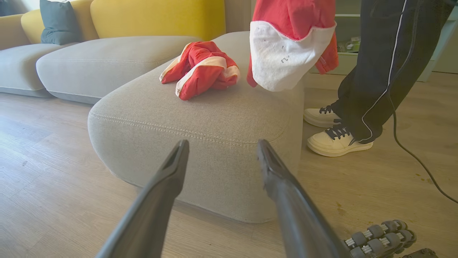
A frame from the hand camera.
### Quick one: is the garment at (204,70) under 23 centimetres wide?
Yes.

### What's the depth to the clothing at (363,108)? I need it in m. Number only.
0.618

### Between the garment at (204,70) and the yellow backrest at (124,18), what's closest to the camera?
garment

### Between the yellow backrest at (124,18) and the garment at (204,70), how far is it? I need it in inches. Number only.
55.1

